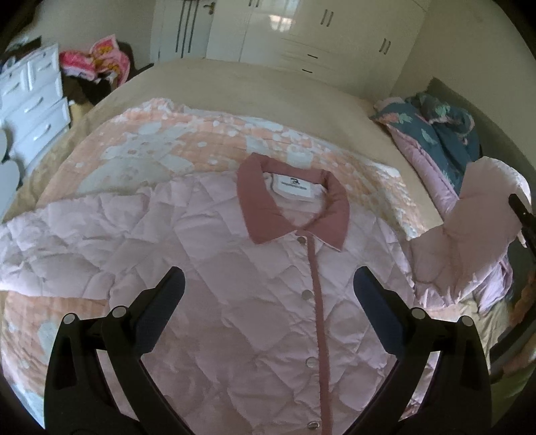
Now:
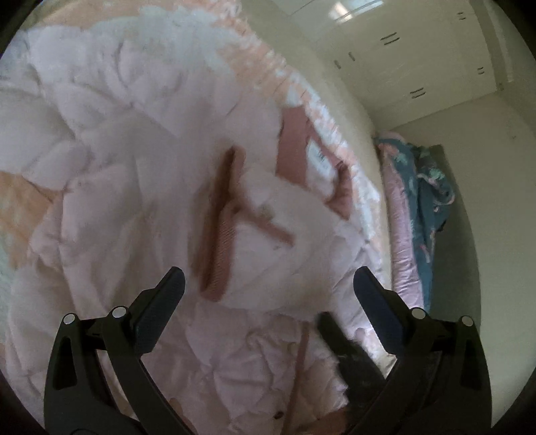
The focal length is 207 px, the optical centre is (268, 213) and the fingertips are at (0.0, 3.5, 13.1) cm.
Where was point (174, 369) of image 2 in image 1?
[190, 387]
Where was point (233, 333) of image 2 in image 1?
[236, 358]
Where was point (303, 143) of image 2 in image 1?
[268, 182]
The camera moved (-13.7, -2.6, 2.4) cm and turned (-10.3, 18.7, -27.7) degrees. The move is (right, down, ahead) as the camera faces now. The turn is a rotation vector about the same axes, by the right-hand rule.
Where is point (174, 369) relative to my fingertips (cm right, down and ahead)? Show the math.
Same point in image 1: (190, 387)
Lens distortion: too large to triangulate
Depth by eye: about 11.4 cm
Right of the camera: about -7.3 cm
Down from the camera: about 12.2 cm
From the fingertips = (right, down, depth) - fingertips = (-7.3, 12.2, 11.4) - (0.0, 3.5, 13.1) = (-7.3, 8.7, -1.7) cm
Would closing now pinch that exact spot? no
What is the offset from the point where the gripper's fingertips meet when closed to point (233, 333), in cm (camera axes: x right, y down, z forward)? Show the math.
Same point in image 1: (236, 358)
Lens distortion: too large to triangulate
Depth by eye: about 16.8 cm
Right of the camera: about -3.2 cm
Down from the camera: about 11.3 cm
From the fingertips = (right, down, depth) - fingertips = (-3.2, 11.3, 16.8) - (0.0, 3.5, 13.1) = (-3.2, 7.8, 3.7) cm
Would closing now pinch that exact spot? no
